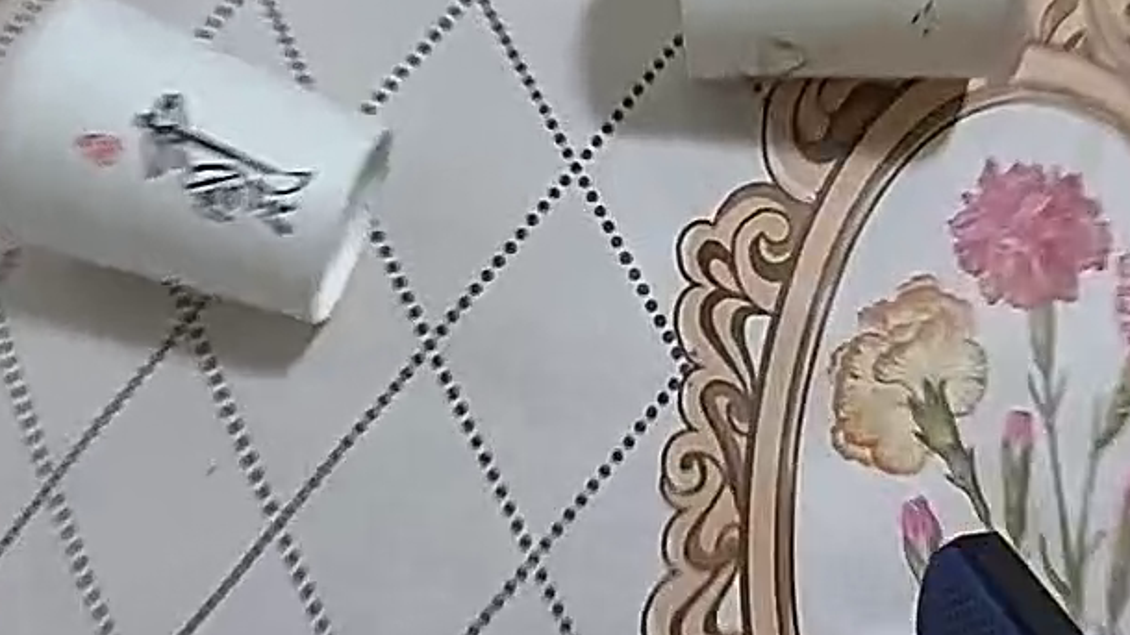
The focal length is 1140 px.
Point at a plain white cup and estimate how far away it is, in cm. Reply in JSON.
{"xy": [141, 150], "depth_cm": 26.2}
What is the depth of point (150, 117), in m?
0.263
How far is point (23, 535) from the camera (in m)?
0.298
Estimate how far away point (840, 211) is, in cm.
30.0
